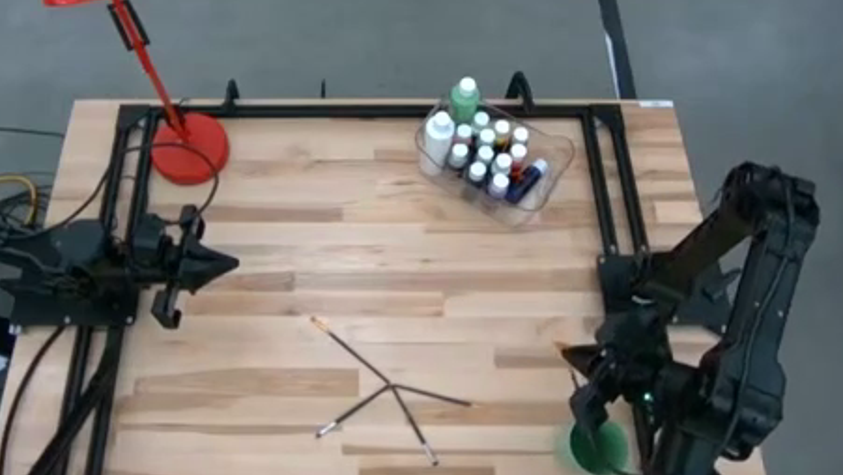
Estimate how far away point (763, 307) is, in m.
0.59
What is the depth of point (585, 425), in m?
0.68
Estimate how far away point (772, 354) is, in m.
0.58
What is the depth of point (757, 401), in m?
0.56
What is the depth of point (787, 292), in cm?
59.1
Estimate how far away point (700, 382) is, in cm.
58.8
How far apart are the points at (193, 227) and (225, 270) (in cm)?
9.3
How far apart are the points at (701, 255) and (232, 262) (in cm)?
64.0
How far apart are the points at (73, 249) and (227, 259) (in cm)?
19.6
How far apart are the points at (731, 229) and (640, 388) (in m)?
0.23
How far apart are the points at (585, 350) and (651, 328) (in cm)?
8.5
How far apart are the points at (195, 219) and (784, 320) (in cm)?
73.5
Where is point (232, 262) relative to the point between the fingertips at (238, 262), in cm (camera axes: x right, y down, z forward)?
-0.7, -0.1, -0.6
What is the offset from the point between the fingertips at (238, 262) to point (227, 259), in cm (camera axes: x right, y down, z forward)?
-1.5, -0.6, -0.3
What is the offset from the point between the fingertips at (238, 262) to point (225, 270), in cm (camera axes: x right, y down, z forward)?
-1.8, 1.0, 0.0
